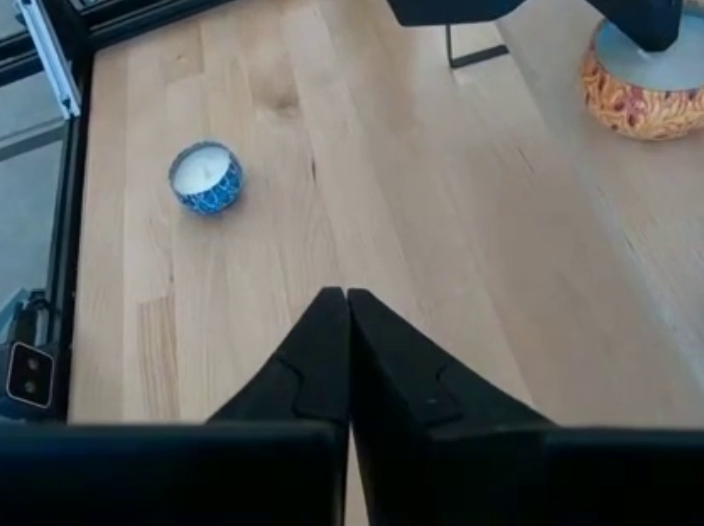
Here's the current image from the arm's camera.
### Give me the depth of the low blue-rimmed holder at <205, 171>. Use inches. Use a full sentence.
Relative to the camera, the low blue-rimmed holder at <205, 171> sits at a depth of 18.7 inches.

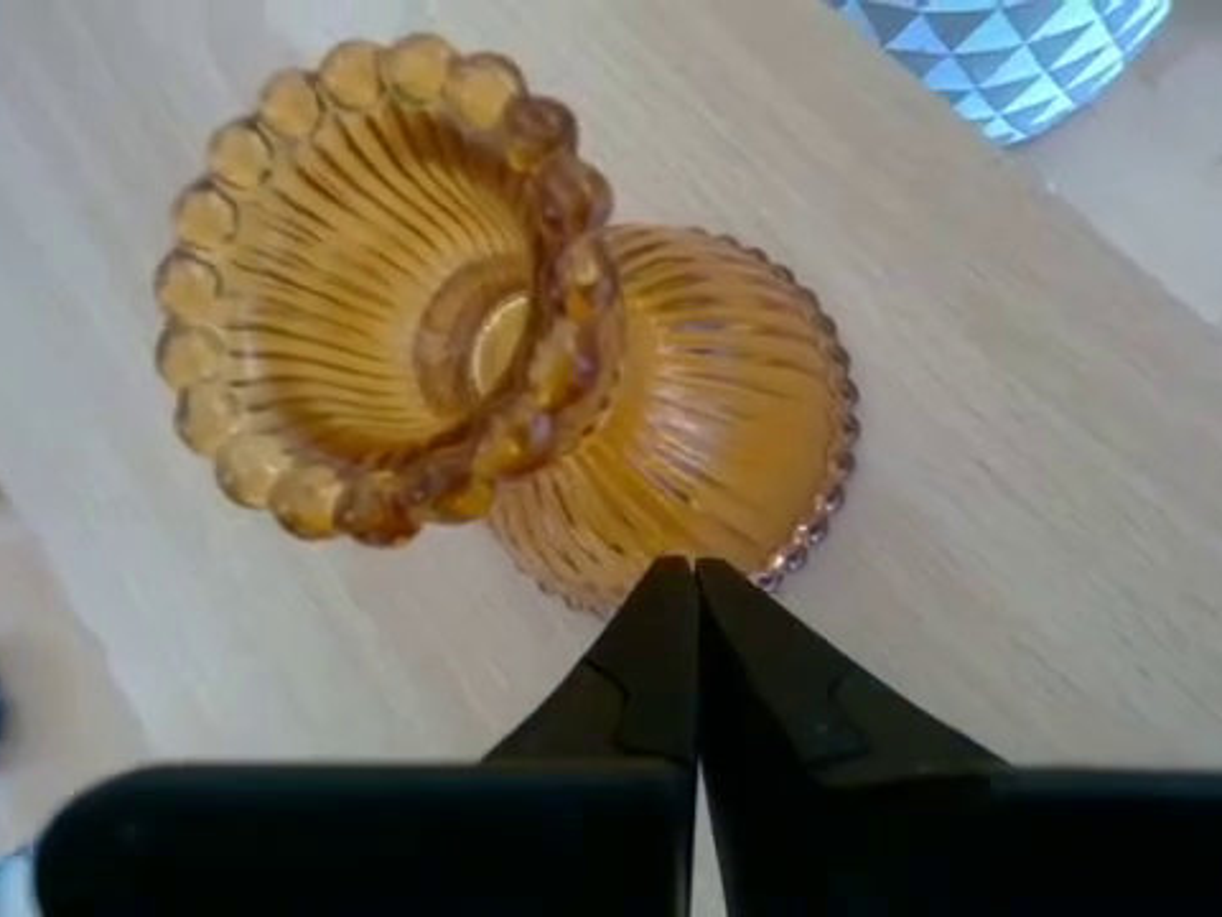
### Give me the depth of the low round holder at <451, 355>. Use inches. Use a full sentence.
Relative to the camera, the low round holder at <451, 355> sits at a depth of 4.4 inches.

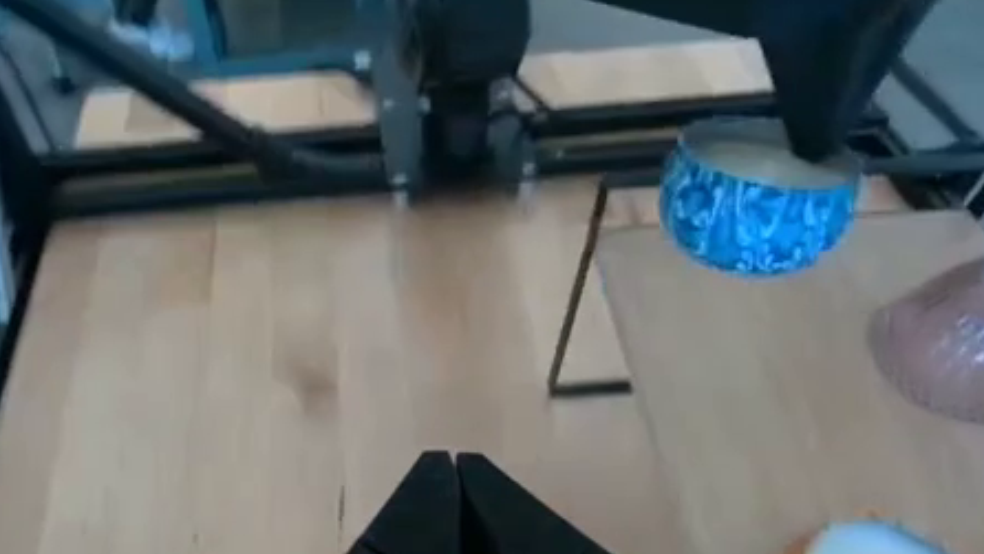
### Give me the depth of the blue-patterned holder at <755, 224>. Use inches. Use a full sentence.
Relative to the camera, the blue-patterned holder at <755, 224> sits at a depth of 8.9 inches.

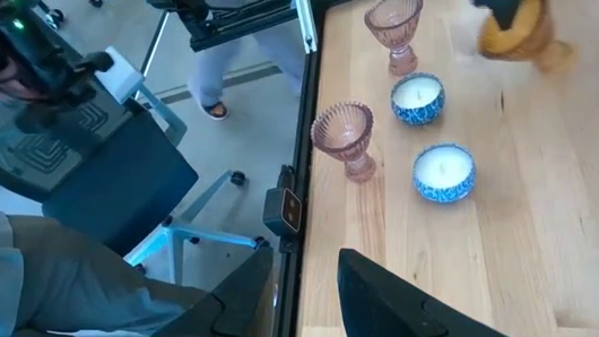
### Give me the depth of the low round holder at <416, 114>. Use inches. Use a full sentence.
Relative to the camera, the low round holder at <416, 114> sits at a depth of 17.2 inches.

